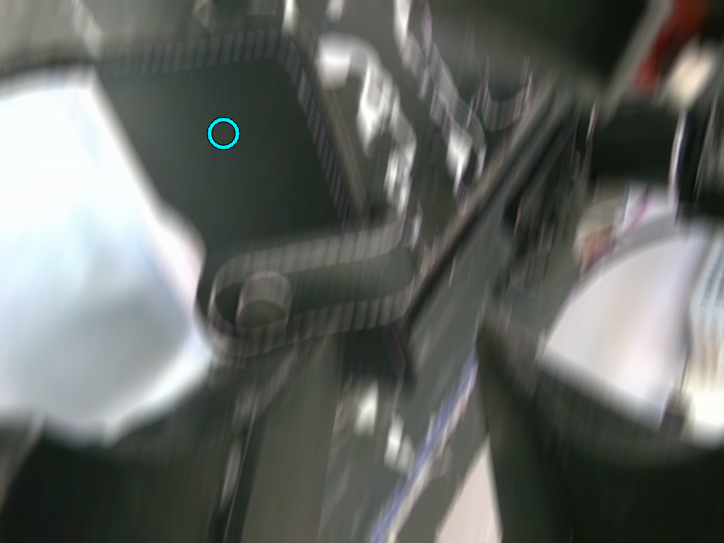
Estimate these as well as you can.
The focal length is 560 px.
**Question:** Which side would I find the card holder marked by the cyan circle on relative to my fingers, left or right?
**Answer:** left

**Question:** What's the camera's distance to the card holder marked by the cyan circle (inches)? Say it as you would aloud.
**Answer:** six inches

